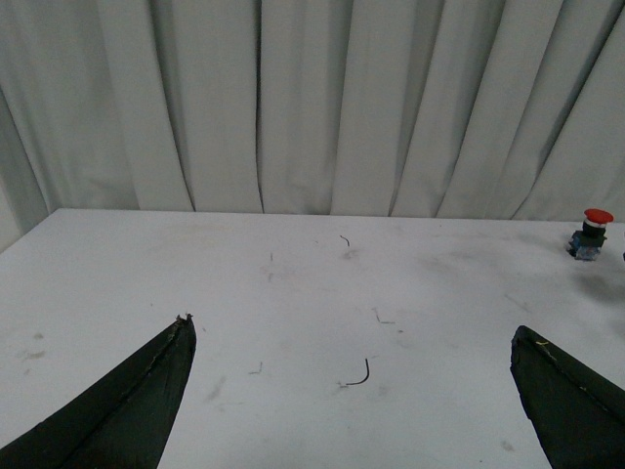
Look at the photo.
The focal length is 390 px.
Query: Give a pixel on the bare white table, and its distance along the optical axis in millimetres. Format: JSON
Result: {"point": [294, 292], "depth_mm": 516}
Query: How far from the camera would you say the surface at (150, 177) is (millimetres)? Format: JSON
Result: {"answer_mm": 645}
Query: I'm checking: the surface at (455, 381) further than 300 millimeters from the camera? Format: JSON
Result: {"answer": true}
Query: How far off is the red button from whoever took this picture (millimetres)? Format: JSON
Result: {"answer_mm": 590}
